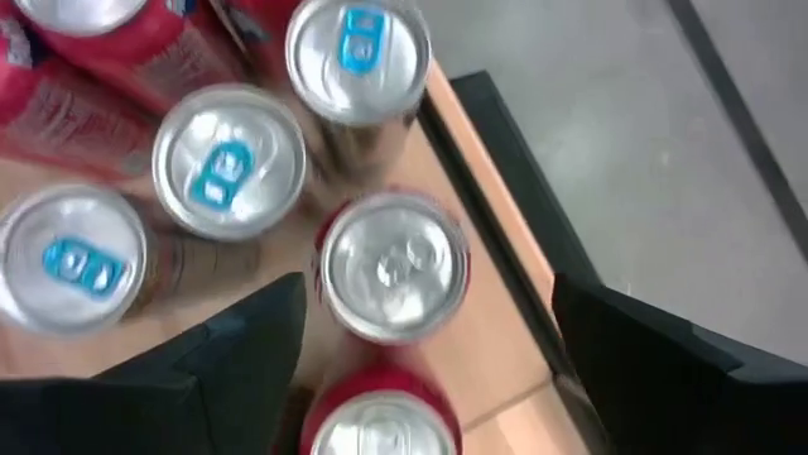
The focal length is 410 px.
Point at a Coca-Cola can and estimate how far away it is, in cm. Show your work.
Pixel: (392, 264)
Endpoints: (338, 211), (448, 320)
Apparent size = √((448 - 338)² + (320 - 211)²) = 155 px
Actual size ≈ 5.8 cm
Distance = focal length × actual size / apparent size = 410 × 5.8 / 155 = 15.3 cm
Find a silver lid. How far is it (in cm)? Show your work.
Pixel: (357, 42)
Endpoints: (287, 62), (429, 62)
Apparent size = 429 - 287 = 142 px
Actual size ≈ 5.1 cm
Distance = focal length × actual size / apparent size = 410 × 5.1 / 142 = 14.7 cm
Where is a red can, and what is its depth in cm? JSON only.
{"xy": [73, 128], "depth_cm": 19.0}
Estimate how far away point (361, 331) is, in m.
0.15
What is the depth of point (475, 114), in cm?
70.1
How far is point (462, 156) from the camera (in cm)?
31.0
